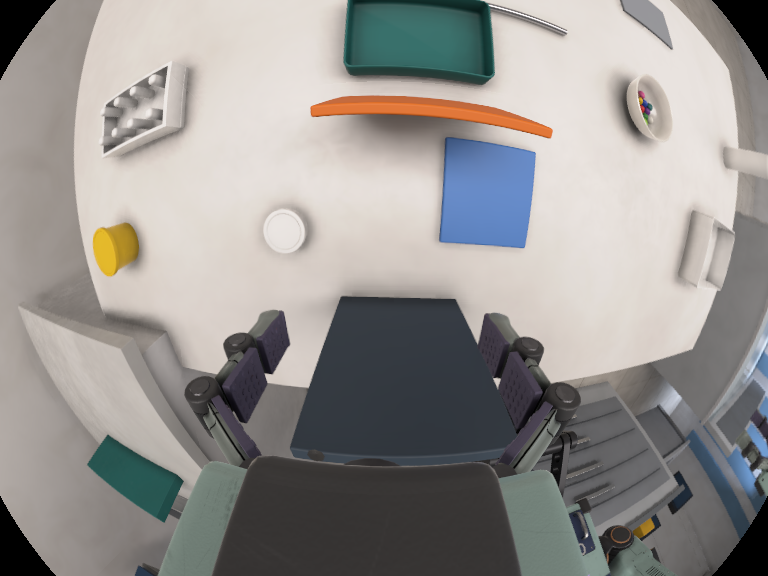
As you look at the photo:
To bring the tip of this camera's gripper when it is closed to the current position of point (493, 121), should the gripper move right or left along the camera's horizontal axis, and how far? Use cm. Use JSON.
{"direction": "right", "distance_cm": 7.7}

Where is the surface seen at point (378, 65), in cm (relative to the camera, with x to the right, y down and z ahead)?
(-0.6, -25.3, 22.4)

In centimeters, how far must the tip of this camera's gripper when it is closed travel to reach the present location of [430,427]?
9.8

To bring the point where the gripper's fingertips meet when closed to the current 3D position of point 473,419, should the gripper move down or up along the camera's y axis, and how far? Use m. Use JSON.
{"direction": "down", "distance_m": 0.081}

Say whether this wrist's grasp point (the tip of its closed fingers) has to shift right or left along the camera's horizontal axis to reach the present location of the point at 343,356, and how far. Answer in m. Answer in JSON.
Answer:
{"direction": "left", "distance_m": 0.040}

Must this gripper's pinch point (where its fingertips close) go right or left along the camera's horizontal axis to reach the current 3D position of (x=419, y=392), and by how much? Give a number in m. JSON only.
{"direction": "right", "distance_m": 0.031}

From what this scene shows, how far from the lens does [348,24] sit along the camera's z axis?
0.660ft

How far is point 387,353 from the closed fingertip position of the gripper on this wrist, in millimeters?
131

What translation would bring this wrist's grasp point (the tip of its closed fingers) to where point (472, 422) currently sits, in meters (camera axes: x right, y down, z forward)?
(0.069, 0.082, 0.040)

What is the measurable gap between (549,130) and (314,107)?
172 mm

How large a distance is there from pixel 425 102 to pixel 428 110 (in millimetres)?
24

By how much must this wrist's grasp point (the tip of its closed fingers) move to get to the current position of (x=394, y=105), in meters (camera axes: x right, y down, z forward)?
(0.007, -0.144, 0.008)

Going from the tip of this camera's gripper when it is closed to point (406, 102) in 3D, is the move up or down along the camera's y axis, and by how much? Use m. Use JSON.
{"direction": "up", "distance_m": 0.151}

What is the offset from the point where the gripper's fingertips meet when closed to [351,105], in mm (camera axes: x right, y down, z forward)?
(-22, -145, 8)

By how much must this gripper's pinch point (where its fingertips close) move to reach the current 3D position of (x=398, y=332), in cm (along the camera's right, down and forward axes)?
(1.7, 2.8, 15.9)

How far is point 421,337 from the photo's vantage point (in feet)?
0.945

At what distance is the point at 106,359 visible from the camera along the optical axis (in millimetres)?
294

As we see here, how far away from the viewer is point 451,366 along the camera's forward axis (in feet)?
0.795

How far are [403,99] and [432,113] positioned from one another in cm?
5.3

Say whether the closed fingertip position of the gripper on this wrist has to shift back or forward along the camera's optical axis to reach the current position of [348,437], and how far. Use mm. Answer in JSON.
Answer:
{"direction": "forward", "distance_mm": 29}
